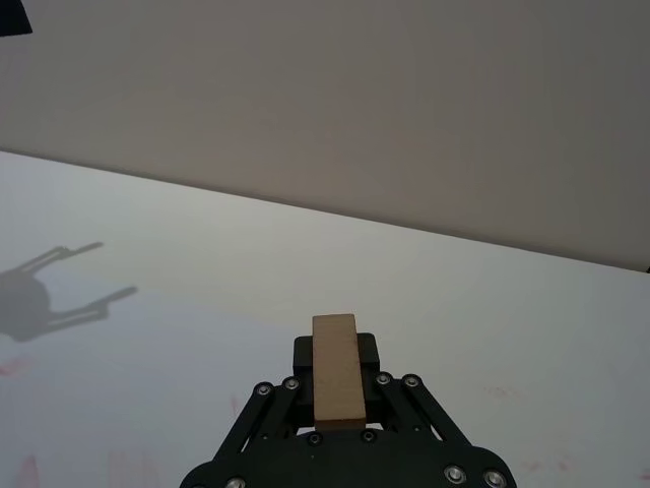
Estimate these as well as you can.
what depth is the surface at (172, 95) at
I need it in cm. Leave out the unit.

44.0

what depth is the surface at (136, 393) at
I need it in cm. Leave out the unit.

25.5

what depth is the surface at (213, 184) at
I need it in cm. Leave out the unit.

48.3

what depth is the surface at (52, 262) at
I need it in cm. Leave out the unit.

35.0

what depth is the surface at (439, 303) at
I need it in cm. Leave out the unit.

33.9

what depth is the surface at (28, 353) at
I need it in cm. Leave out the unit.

27.5

